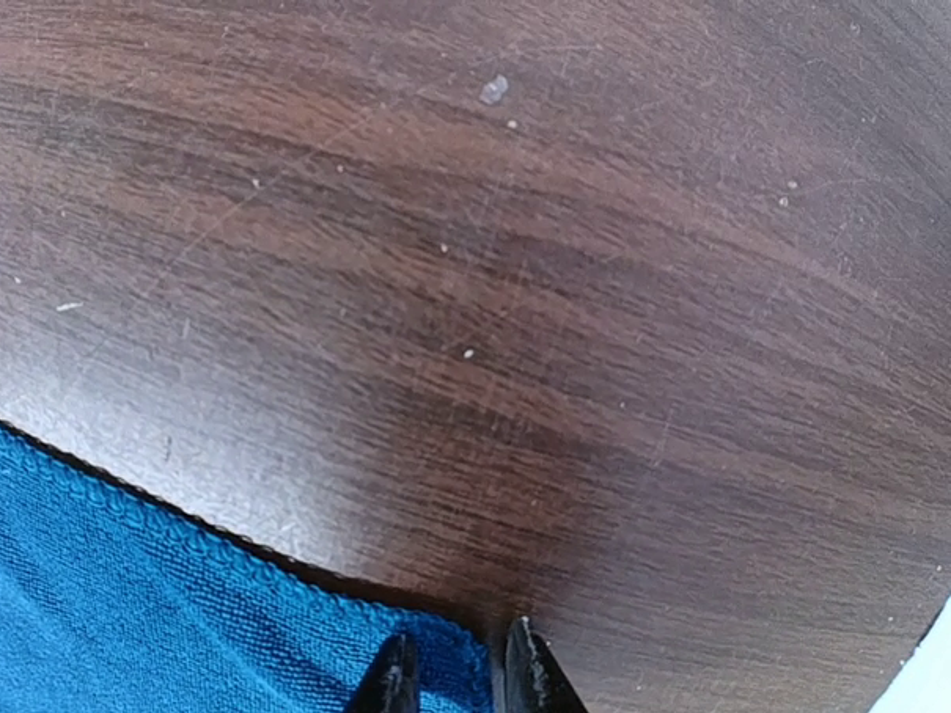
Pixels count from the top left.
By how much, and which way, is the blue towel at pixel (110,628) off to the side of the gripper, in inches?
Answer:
Close to 3.1 in to the left.
